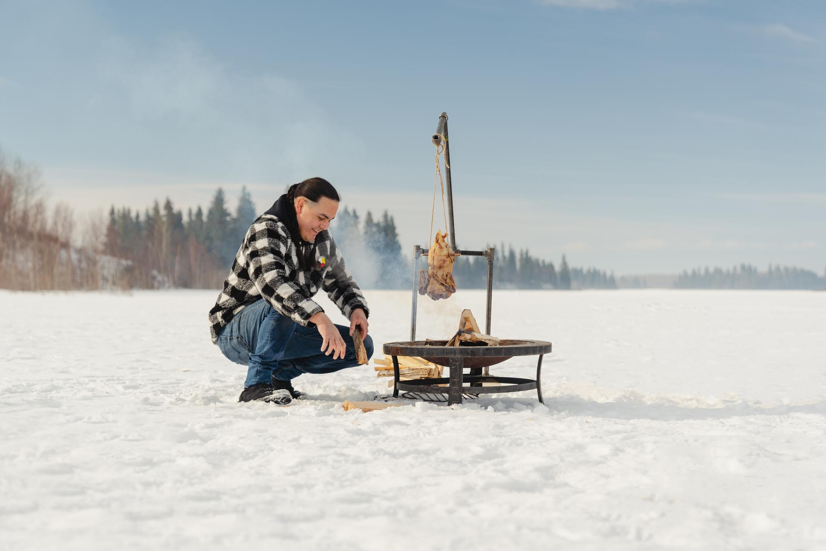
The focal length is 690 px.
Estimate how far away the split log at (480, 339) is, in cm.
478.1
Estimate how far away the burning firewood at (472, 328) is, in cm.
485.9
